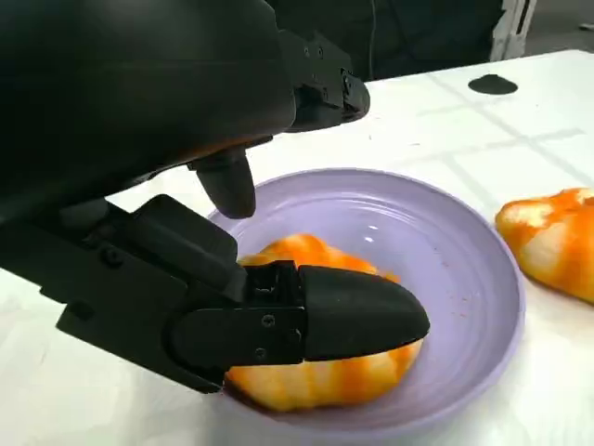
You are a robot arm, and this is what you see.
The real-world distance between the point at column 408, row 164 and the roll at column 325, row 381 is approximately 0.242 meters.
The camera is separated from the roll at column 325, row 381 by 0.151 meters.
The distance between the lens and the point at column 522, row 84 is 0.472 meters.
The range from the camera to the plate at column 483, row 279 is 0.212 meters.
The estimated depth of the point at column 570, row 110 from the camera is 0.402 meters.
